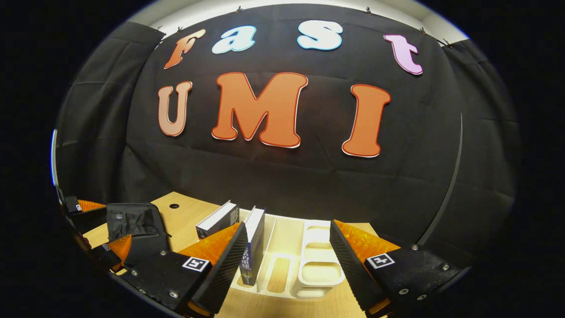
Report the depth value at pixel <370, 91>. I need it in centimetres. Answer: Around 51.7 cm.
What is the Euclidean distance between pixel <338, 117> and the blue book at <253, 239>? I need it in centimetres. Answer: Roughly 53.9 cm.
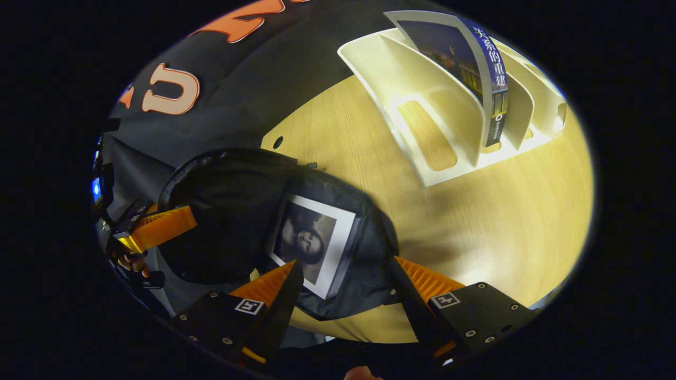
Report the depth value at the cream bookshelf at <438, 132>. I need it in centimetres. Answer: Around 22.6 cm.
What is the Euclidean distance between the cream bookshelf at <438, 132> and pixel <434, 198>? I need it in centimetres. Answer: Roughly 12.7 cm.
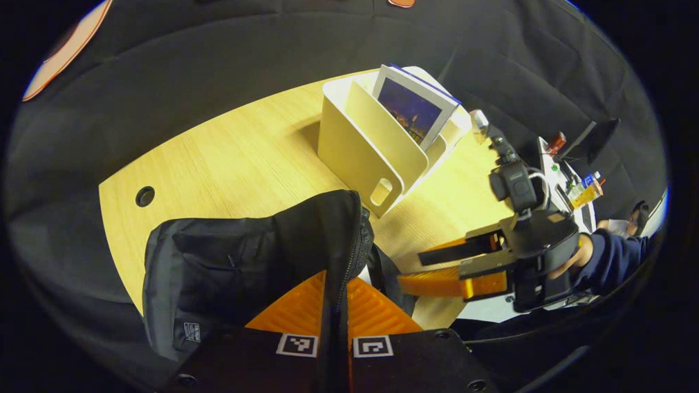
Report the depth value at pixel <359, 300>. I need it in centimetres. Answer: Around 10.6 cm.
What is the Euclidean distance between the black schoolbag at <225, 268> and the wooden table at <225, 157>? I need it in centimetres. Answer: Roughly 29.7 cm.
